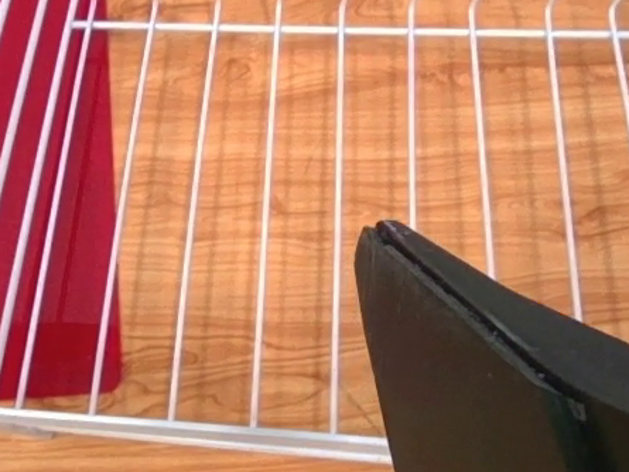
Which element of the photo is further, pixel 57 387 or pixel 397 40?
pixel 397 40

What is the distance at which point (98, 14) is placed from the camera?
1.460 feet

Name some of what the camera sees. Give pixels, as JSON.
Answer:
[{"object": "white wire dish rack", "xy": [354, 31]}]

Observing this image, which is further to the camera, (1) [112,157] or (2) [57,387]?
(1) [112,157]

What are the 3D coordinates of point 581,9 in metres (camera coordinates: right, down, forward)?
(0.128, -0.112, 0.468)

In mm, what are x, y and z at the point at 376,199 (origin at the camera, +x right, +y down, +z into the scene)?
(26, -17, 418)

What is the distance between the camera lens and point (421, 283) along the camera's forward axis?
120 mm

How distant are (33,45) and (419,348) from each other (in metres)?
0.358

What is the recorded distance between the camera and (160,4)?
45.1cm

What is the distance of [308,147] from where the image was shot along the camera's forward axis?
0.426 metres

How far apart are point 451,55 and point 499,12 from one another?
36mm

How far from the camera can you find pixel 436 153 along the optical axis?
0.430 meters

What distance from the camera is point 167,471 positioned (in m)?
0.364

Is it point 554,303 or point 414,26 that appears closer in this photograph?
point 554,303

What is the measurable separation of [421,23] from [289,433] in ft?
0.697

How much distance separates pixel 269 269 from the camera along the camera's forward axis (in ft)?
1.315

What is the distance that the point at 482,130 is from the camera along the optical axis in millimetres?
435

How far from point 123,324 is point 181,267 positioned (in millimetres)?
35
